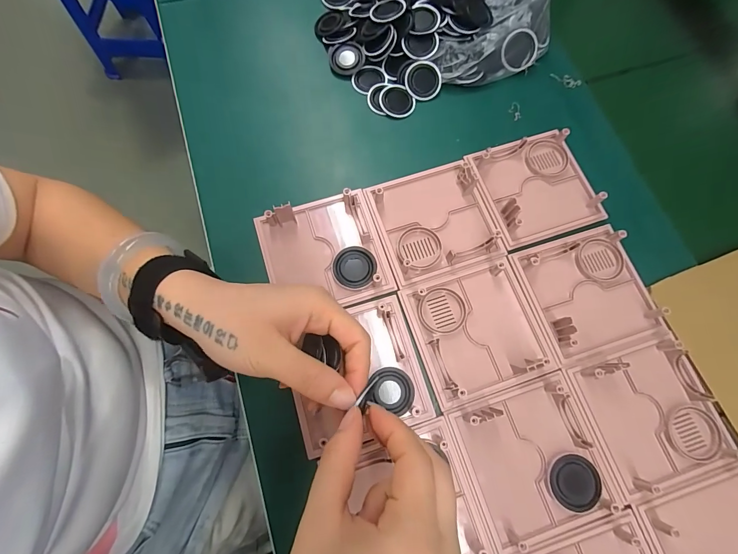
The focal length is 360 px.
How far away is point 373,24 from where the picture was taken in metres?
0.390

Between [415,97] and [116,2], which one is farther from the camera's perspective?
[116,2]

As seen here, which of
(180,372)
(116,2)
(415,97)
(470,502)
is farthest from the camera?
(116,2)

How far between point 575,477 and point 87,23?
5.710 feet

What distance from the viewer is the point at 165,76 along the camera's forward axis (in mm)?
1438

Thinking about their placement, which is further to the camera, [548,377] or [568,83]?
[568,83]

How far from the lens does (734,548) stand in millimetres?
267

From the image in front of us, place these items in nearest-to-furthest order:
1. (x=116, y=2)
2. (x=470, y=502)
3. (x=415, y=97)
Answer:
(x=470, y=502), (x=415, y=97), (x=116, y=2)

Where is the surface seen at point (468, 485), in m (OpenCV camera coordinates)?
(0.077, 0.162, 0.277)

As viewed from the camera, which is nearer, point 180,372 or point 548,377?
point 548,377

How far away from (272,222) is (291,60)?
212 millimetres

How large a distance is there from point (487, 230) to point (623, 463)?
22.0 centimetres

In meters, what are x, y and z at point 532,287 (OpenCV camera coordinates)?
(0.150, 0.009, 0.326)

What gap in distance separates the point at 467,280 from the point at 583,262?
0.364 feet

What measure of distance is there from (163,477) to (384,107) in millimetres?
422

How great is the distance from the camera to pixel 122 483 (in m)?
0.301

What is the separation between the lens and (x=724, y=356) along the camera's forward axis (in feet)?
1.232

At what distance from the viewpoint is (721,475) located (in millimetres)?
281

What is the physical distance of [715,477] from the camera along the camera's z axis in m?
0.280

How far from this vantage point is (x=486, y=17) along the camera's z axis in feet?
1.298

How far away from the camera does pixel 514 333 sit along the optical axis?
313 millimetres

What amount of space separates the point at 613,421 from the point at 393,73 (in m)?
0.400

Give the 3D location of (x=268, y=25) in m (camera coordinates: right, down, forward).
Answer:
(-0.120, -0.301, 0.426)
